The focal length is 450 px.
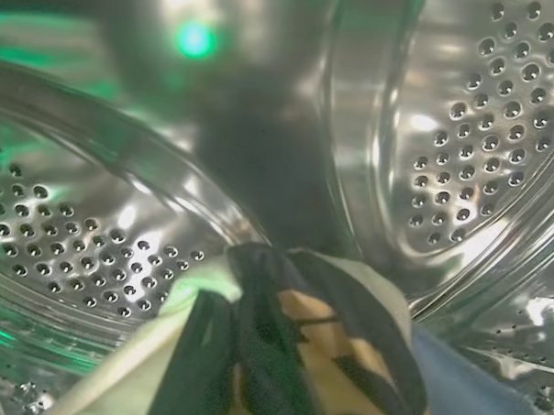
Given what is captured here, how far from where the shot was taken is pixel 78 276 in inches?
12.41

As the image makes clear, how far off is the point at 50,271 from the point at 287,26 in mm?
232

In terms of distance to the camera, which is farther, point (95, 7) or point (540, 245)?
point (540, 245)

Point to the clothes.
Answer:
[368, 397]

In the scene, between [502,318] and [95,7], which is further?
[502,318]

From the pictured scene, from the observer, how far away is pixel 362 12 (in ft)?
0.77

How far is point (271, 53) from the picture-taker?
0.24m

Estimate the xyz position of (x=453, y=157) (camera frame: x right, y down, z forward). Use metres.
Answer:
(0.106, -0.031, 0.278)

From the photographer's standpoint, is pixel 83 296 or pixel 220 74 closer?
pixel 220 74

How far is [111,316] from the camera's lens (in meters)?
0.33

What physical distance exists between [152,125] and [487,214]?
21.7cm

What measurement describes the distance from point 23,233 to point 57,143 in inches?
2.88

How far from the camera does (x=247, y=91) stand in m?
0.26

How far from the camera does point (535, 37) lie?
0.24 meters

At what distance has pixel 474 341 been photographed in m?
0.30

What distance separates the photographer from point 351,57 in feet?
0.81

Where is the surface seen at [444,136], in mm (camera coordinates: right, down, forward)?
(99, -42, 273)

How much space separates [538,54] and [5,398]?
0.38 m
